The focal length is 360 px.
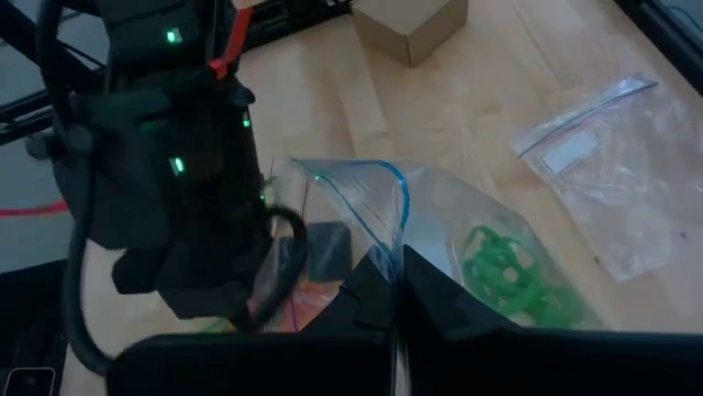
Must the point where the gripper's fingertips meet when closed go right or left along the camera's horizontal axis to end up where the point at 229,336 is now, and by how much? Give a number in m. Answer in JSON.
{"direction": "left", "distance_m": 0.023}

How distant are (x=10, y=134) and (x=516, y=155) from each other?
798mm

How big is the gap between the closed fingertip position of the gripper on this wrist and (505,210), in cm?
26.9

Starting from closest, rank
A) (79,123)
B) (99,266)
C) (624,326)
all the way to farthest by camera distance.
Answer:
(79,123) → (624,326) → (99,266)

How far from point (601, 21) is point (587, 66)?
7.0cm

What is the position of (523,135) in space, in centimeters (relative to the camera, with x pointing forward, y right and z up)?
(37.0, 17.8, 6.7)

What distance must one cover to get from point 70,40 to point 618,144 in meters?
0.730

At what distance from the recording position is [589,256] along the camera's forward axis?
0.308m

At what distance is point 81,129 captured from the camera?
162 mm

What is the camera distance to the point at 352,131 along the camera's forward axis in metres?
0.432

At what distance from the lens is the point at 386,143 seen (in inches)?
16.23

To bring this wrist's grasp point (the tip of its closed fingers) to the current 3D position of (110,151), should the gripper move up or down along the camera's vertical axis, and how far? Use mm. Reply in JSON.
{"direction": "up", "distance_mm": 41}

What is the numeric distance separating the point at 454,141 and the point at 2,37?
58.9 centimetres

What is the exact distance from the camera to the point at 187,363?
3.6 centimetres

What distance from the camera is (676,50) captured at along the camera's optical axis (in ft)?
1.171

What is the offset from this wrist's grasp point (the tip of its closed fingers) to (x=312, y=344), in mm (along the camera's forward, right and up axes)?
(-74, -15, 4)

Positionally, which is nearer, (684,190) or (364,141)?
(684,190)

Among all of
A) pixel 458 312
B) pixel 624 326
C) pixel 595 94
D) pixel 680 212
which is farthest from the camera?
pixel 595 94

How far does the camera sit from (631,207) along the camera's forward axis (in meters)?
0.316

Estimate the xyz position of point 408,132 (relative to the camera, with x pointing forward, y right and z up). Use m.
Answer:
(0.411, 0.063, 0.078)

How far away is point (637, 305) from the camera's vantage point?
0.932 ft

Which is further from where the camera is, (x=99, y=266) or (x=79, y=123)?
(x=99, y=266)

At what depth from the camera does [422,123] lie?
0.411 meters

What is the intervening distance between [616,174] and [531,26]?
215 mm

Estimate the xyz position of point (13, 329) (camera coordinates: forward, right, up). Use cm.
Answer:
(40.4, -39.0, -14.8)

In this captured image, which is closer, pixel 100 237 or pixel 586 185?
pixel 100 237

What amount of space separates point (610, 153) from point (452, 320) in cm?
36.8
